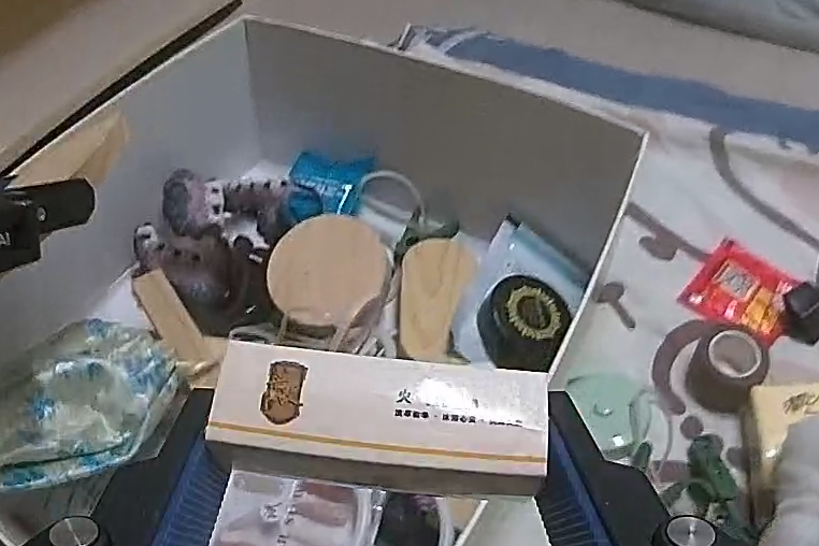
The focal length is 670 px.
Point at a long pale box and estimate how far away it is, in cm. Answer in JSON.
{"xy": [383, 428], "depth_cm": 10.0}
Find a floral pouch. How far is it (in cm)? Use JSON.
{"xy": [66, 401], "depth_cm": 24.6}
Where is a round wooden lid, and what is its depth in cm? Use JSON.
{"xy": [329, 277], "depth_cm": 34.9}
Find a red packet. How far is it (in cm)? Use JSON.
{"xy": [743, 293], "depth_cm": 35.1}
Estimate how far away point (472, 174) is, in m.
0.382
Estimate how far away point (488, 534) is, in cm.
27.4
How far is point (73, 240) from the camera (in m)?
0.341
